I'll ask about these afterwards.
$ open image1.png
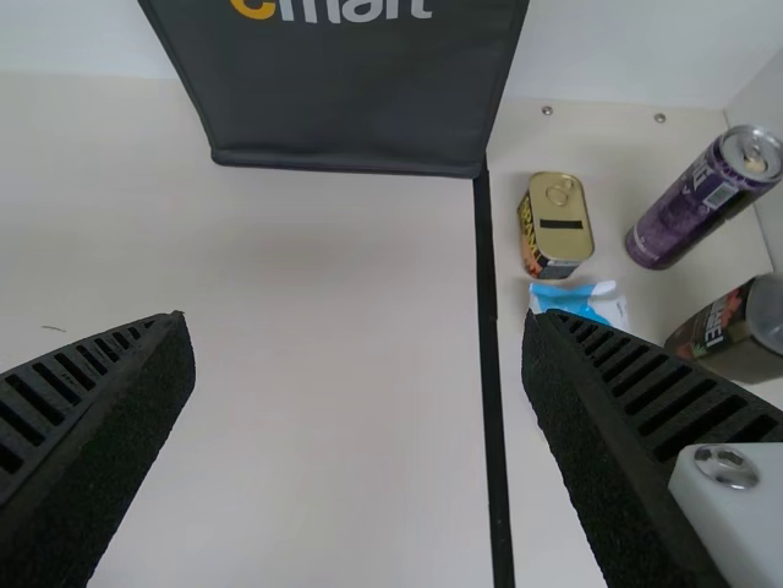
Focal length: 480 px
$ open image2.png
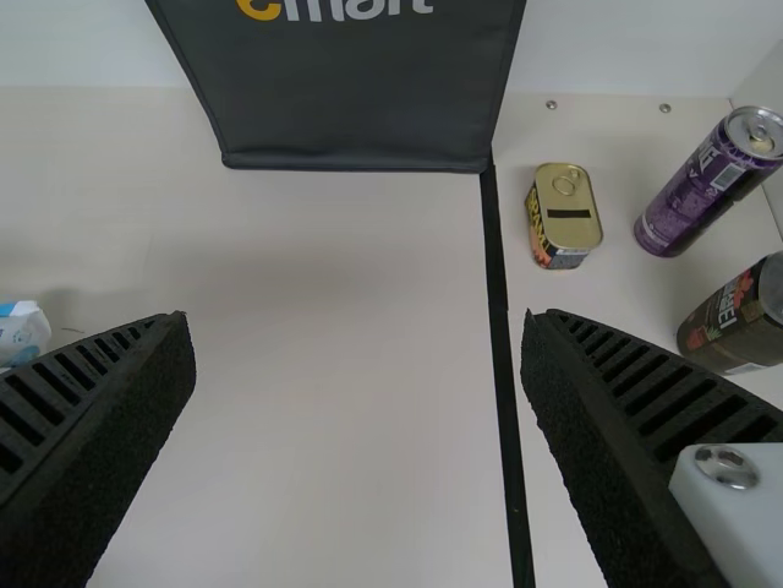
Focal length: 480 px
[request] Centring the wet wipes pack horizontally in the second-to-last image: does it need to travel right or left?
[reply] Left
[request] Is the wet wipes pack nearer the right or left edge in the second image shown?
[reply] Left
